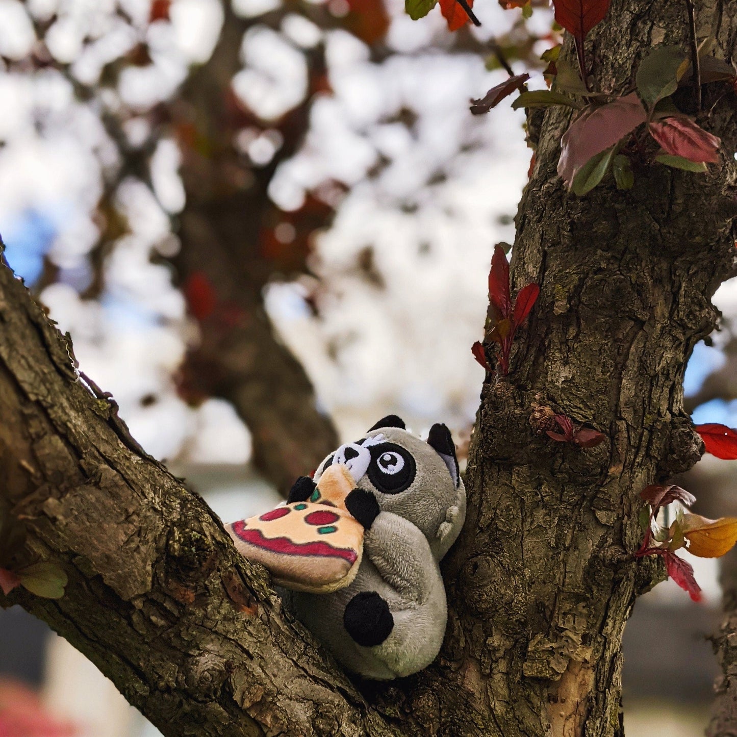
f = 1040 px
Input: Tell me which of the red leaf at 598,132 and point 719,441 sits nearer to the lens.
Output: the red leaf at 598,132
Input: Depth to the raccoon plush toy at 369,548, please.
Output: 502 mm
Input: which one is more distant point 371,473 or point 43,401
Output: point 371,473
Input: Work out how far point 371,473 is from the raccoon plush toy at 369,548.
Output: 42 mm
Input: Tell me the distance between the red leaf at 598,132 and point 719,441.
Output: 183 mm
